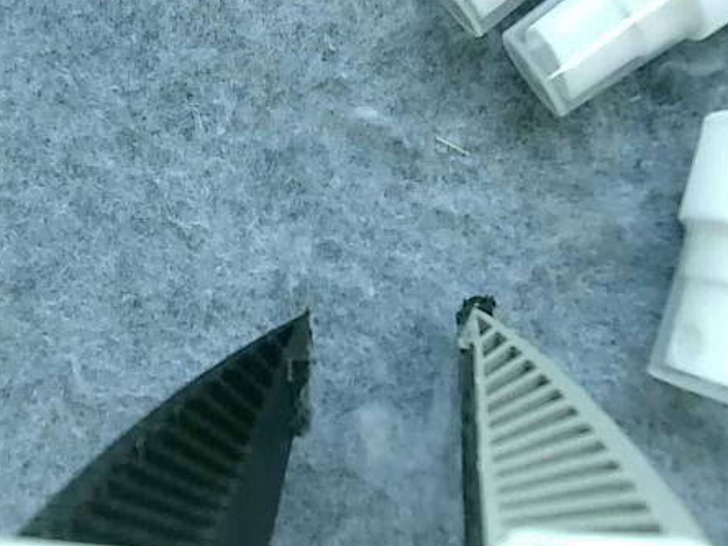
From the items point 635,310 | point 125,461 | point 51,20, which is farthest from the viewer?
point 51,20

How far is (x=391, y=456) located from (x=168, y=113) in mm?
75

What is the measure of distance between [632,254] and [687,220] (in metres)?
0.01

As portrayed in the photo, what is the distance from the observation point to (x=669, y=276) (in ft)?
0.40

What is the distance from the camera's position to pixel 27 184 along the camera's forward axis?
0.474ft

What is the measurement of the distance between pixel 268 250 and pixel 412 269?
0.03m

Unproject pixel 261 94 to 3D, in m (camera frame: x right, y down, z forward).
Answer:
(-0.019, -0.033, 0.135)

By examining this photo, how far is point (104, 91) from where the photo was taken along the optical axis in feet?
0.46

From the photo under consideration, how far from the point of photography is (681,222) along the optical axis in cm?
12.2

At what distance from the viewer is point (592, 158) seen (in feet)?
0.41

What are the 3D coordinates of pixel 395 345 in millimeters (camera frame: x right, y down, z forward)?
(6, 12, 130)

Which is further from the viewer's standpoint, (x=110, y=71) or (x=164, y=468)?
(x=110, y=71)

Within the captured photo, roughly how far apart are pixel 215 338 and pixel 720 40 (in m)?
0.10

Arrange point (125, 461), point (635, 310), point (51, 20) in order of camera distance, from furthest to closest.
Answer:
1. point (51, 20)
2. point (635, 310)
3. point (125, 461)

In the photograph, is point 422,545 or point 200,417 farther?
point 422,545

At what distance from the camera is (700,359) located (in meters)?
0.10

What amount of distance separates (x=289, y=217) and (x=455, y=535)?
2.41 inches

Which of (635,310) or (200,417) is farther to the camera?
(635,310)

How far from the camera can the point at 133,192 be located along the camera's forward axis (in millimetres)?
140

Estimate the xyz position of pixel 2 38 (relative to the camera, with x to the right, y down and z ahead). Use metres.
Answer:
(-0.074, -0.048, 0.146)

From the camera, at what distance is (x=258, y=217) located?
135 millimetres

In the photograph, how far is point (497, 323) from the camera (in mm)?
122

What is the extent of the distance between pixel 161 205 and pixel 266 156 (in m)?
0.02
